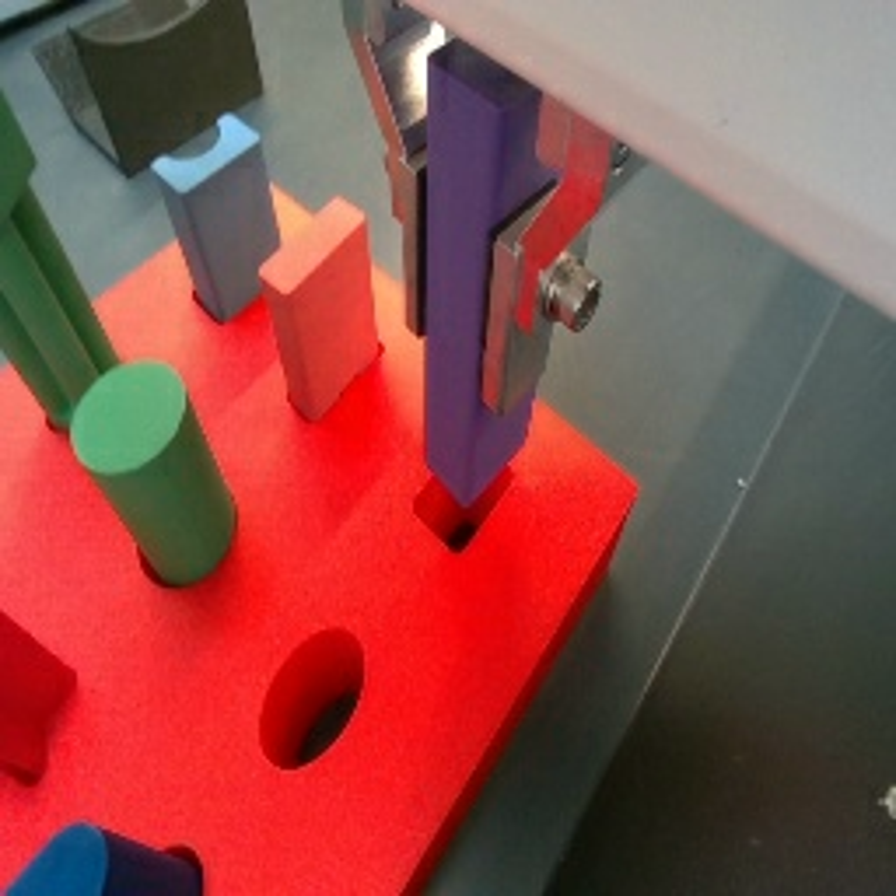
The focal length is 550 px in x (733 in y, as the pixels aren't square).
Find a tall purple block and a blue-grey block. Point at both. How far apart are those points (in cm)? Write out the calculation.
Tall purple block: at (484, 166), depth ≈ 11.0 cm
Blue-grey block: at (218, 201), depth ≈ 21.9 cm
Difference across the image ≈ 10.3 cm
Depth difference = 21.9 - 11.0 = 10.9 cm
Distance = sqrt(difference across the image^2 + depth difference^2) = sqrt(10.3^2 + 10.9^2) = 15.0 cm
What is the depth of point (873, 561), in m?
0.151
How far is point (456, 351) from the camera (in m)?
0.146
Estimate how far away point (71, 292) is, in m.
0.197
